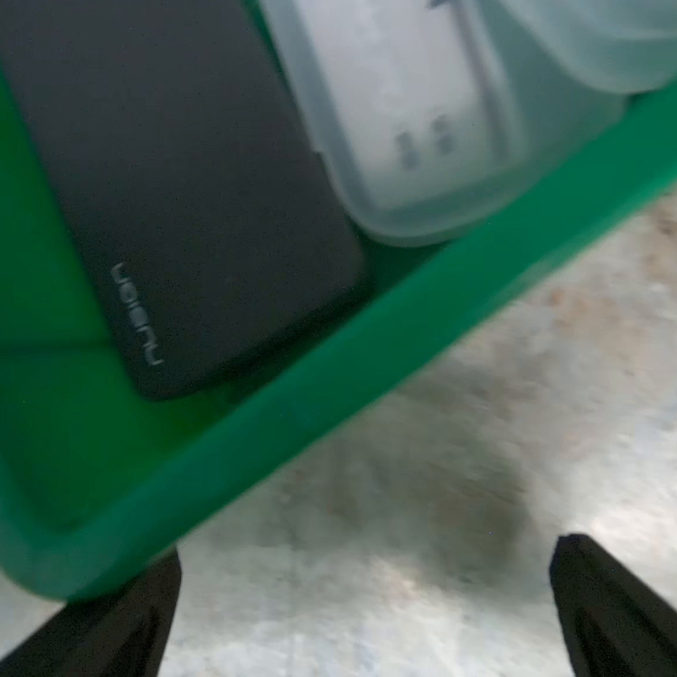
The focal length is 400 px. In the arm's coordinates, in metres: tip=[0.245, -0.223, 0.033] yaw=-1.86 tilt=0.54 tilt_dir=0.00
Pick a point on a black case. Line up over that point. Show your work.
Black case: at (216, 241)
Going straight down, the gripper lands at: (383, 499)
Error right in the image: about -0.040 m
Error up in the image: about 0.072 m
Image right, in the arm's axes = (cos(yaw), sin(yaw)) = (cos(-1.86), sin(-1.86)) = (-0.285, -0.958)
Image up, in the arm's axes = (-sin(yaw), cos(yaw)) = (0.958, -0.285)
Move = error right * image right + error up * image up = -0.040 * (-0.285, -0.958) + 0.072 * (0.958, -0.285) = (0.080, 0.018) m
Goal = tip + move = (0.245, -0.223) + (0.080, 0.018) = (0.325, -0.205) m
Length of the move = sqrt(0.080^2 + 0.018^2) = 0.082 m
Lined up already (within 0.02 m)? 0.082 >= 0.02, so no
